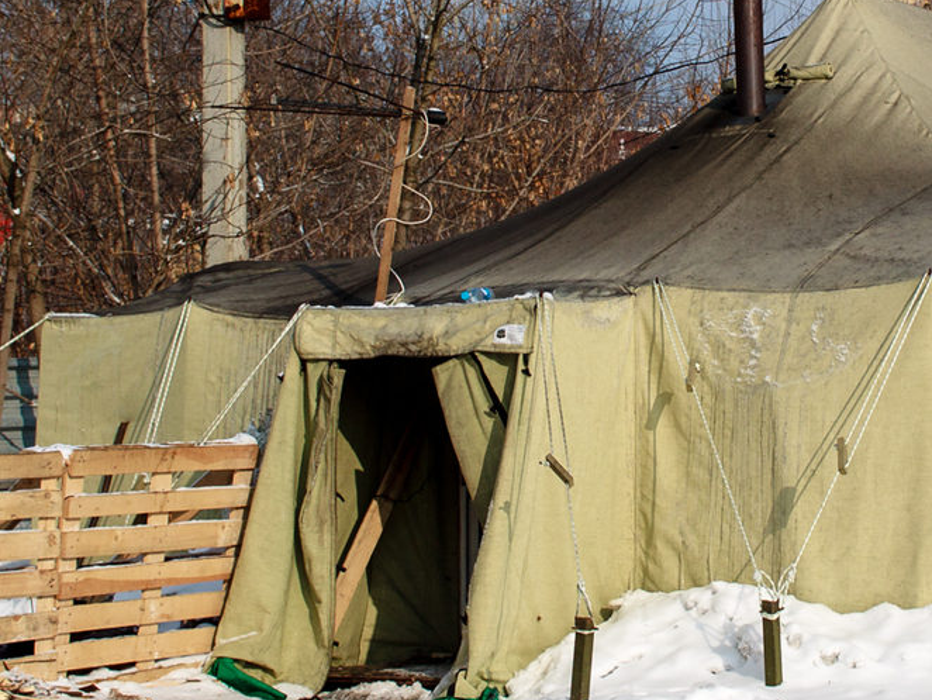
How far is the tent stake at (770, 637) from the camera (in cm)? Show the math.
Opposite edges: (770, 597), (775, 686)
True size ≈ 40.3 cm
Apparent size = √((775 - 770)² + (686 - 597)²) = 89 px
Focal length ≈ 1880 px
Depth = focal length × true size / apparent size = 1880 × 40.3 / 89 = 851.3 cm
